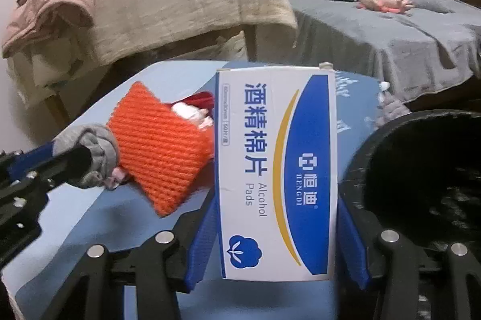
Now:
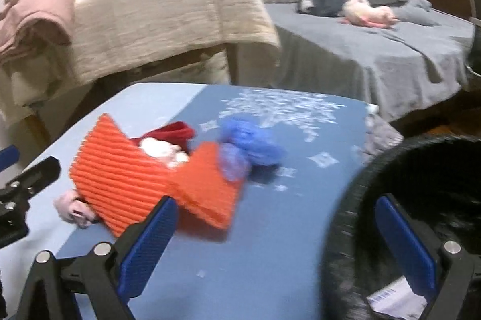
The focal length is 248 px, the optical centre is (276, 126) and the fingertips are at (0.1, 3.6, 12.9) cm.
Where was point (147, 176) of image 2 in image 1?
[179, 135]
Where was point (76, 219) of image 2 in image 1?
[104, 181]
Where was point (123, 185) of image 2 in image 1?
[155, 144]
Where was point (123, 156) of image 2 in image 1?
[156, 117]
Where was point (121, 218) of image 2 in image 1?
[152, 173]
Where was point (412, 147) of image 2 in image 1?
[417, 119]
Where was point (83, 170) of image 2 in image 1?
[115, 132]
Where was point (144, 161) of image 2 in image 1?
[177, 121]
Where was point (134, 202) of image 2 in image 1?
[165, 158]
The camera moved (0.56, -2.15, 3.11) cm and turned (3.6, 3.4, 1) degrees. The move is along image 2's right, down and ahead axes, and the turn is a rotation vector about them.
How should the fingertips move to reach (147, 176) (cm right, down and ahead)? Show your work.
Match in image 1: (179, 135)
Lens distortion: too large to triangulate
Estimated depth ≈ 20.5 cm
Right of the camera ≈ -12.1 cm
Down from the camera ≈ 4.8 cm
Offset = (right, down, depth) - fingertips = (-12.1, 4.8, 20.5) - (0.1, 3.6, 12.9) = (-12.2, 1.2, 7.6) cm
Is that point where the fingertips would close? no
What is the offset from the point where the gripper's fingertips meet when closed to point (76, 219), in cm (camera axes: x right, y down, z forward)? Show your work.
Match in image 1: (104, 181)
Lens distortion: too large to triangulate
Estimated depth ≈ 20.4 cm
Right of the camera ≈ -23.8 cm
Down from the camera ≈ 11.1 cm
Offset = (right, down, depth) - fingertips = (-23.8, 11.1, 20.4) - (0.1, 3.6, 12.9) = (-23.9, 7.5, 7.5) cm
Is that point where the fingertips would close? no
